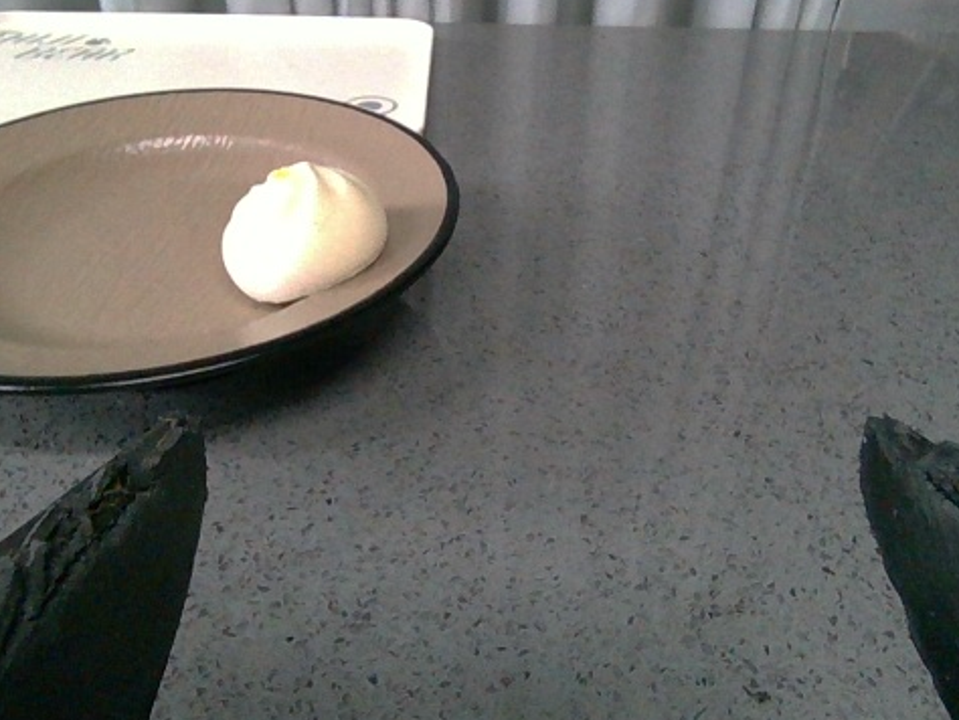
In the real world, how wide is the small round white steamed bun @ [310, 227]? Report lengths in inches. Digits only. 2.2
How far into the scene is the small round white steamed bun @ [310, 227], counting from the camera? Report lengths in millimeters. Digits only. 258
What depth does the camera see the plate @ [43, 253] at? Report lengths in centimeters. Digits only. 31.6
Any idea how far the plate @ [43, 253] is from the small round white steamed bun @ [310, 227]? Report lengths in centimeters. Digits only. 13.0
